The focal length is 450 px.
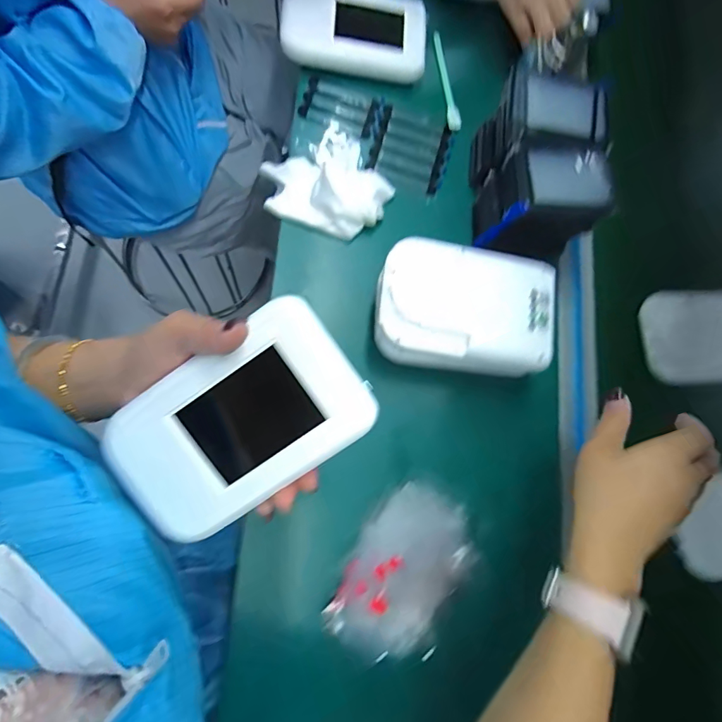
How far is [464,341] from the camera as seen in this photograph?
368 millimetres

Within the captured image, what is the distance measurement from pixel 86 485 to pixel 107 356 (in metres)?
0.09

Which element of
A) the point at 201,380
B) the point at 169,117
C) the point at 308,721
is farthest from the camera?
the point at 169,117

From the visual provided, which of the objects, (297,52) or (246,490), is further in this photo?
(297,52)

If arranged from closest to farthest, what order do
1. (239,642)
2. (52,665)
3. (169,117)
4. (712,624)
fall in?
(52,665), (239,642), (169,117), (712,624)

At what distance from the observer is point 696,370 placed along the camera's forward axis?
455 millimetres

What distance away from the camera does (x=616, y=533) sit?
0.960 ft

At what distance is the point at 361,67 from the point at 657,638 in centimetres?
89.1

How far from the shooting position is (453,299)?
1.224 ft

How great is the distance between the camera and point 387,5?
0.48 meters

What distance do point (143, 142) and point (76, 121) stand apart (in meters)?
0.13

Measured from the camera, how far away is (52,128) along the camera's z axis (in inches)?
17.20

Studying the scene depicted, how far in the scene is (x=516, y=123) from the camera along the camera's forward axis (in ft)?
1.29

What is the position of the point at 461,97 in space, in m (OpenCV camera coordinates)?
(0.124, -0.324, 0.547)

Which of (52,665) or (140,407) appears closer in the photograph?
(52,665)

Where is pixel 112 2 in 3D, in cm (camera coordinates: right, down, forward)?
(-24.5, -35.2, 43.8)

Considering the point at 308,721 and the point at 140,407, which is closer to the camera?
the point at 140,407

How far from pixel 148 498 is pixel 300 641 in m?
0.28

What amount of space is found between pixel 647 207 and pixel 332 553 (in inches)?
36.60

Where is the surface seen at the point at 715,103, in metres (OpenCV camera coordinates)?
(0.638, -0.464, 0.802)

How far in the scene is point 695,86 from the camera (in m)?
0.80

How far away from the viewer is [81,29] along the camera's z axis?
430mm

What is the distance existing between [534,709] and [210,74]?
0.77m
